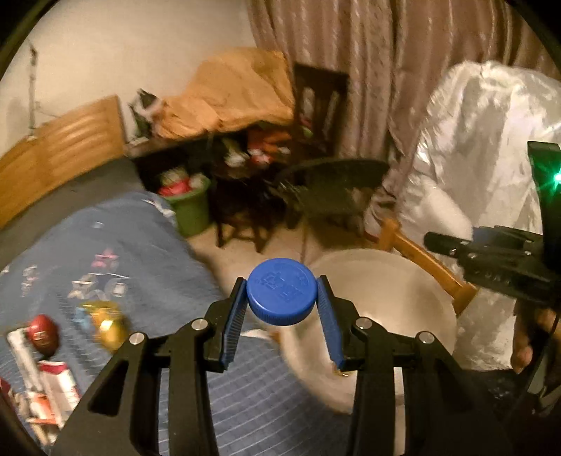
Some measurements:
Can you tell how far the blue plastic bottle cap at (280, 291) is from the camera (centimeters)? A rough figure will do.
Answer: 11cm
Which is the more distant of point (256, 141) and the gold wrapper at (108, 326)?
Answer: point (256, 141)
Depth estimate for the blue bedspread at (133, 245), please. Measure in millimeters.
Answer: 381mm
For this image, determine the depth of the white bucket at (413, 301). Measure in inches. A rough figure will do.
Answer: 12in
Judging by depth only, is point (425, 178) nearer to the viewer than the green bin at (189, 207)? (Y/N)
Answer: Y
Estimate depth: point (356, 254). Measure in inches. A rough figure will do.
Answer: 13in
